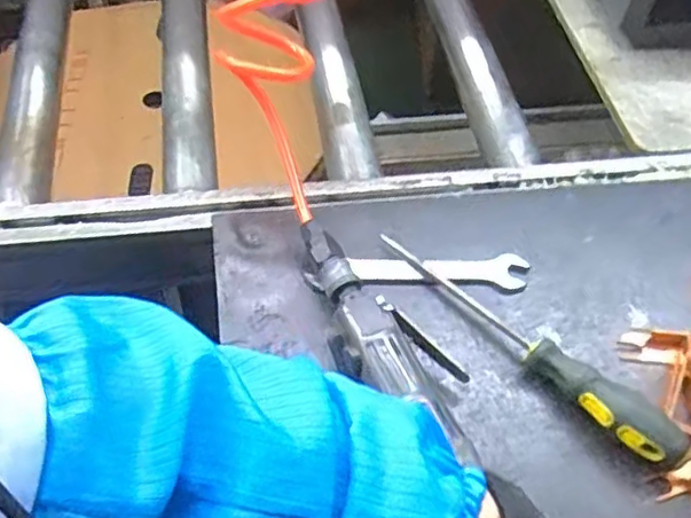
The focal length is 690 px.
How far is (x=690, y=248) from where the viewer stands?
1.801ft

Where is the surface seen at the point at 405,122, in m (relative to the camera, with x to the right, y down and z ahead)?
(0.085, -0.196, 1.001)

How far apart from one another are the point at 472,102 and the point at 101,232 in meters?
0.371

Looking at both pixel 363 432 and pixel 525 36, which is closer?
pixel 363 432

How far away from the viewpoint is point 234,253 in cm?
51.8

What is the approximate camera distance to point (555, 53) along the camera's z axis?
1352 mm

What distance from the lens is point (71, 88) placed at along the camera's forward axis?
2.753ft

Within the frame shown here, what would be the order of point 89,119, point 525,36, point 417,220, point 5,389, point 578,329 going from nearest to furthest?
point 5,389
point 578,329
point 417,220
point 89,119
point 525,36

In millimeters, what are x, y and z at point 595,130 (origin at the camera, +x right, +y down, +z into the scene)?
(347, -179, 988)

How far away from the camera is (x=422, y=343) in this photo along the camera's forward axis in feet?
1.537

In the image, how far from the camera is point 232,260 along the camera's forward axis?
1.690 feet

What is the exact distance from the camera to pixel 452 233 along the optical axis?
0.552 m

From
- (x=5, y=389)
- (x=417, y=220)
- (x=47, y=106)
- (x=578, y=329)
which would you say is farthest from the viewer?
(x=47, y=106)

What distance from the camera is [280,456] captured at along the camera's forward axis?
23.4 cm

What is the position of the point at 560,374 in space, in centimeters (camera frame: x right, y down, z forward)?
(13.7, 7.4, 45.3)

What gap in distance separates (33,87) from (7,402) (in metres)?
0.532

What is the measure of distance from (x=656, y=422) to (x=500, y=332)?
113mm

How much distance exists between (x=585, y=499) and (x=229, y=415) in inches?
11.20

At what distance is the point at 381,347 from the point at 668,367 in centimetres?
20.2

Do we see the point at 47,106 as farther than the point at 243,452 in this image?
Yes

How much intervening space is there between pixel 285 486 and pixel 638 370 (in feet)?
1.103

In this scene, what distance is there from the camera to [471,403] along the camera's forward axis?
0.461m
